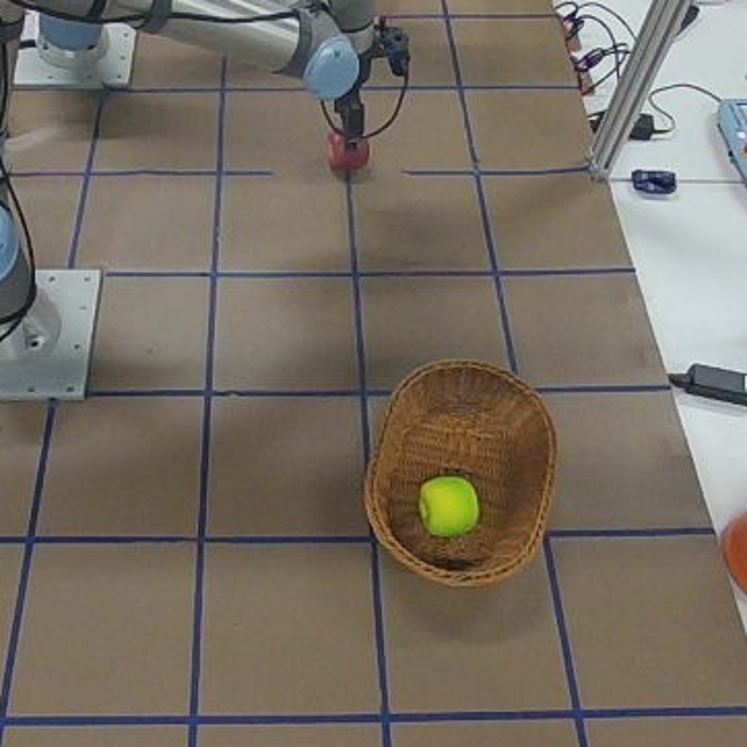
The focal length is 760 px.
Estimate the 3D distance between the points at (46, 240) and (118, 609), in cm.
69.1
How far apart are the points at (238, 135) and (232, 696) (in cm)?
104.5
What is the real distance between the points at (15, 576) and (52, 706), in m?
0.185
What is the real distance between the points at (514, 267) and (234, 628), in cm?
77.5
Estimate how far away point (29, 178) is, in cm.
141.0
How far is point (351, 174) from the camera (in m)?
1.412
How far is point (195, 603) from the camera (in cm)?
102.1
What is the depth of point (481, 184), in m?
1.402
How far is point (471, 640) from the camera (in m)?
0.989
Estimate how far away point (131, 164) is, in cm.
143.3
